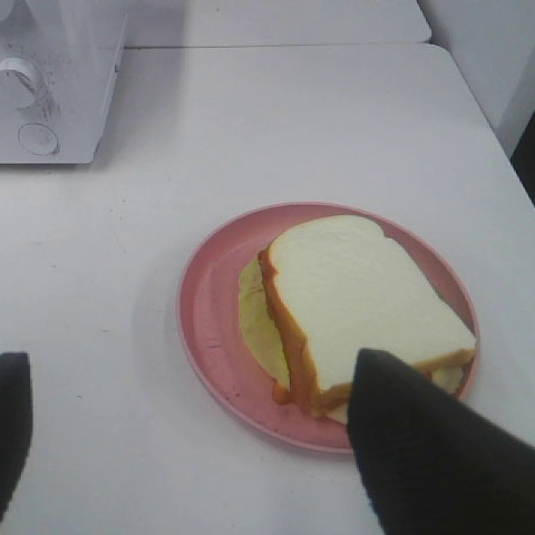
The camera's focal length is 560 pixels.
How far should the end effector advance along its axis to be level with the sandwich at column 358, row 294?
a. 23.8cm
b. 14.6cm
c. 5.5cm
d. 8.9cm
a.
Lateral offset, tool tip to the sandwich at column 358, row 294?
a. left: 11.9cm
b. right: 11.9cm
b.
